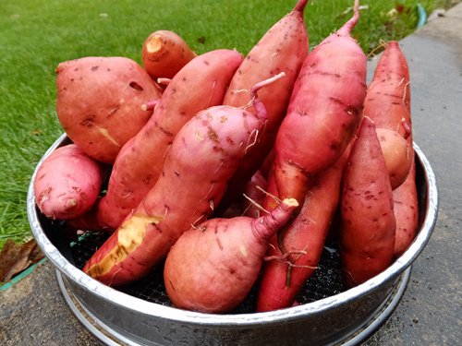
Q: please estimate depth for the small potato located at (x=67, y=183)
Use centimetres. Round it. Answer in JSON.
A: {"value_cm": 56}
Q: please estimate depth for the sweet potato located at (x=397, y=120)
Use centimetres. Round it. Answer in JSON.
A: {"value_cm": 60}
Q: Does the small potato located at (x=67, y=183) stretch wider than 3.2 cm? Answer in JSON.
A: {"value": true}
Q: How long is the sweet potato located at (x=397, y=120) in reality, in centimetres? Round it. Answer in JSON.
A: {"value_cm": 18}
